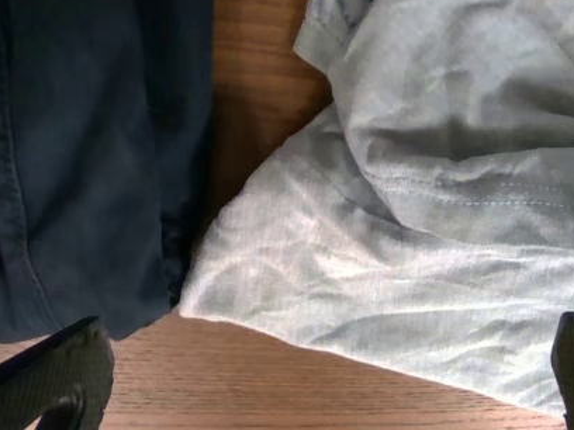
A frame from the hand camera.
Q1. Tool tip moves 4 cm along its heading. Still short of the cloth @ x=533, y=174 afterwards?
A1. yep

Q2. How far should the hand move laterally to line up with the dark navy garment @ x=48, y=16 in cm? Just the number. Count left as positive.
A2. +7.9

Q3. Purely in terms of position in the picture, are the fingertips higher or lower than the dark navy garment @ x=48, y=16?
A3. lower

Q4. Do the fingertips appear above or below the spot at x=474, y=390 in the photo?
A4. above

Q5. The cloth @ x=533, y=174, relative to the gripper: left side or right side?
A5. right

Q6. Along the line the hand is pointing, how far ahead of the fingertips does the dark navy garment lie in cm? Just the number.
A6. 6.2

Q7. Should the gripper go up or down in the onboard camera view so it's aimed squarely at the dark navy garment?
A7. up

